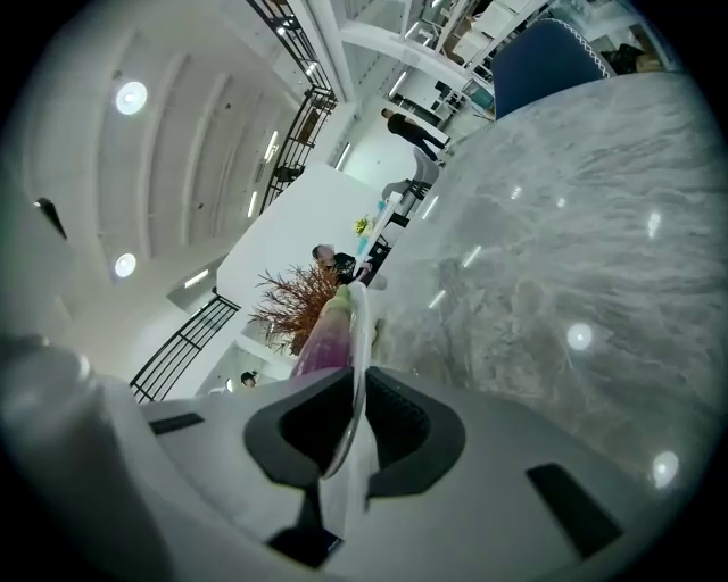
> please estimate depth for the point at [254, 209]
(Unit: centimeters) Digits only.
689.4
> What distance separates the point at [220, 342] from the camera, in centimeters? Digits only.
328.3
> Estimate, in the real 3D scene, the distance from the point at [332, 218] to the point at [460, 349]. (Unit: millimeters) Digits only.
3155
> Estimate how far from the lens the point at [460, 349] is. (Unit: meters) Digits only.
0.161
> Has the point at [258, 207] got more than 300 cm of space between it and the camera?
Yep
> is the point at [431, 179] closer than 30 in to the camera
Nope
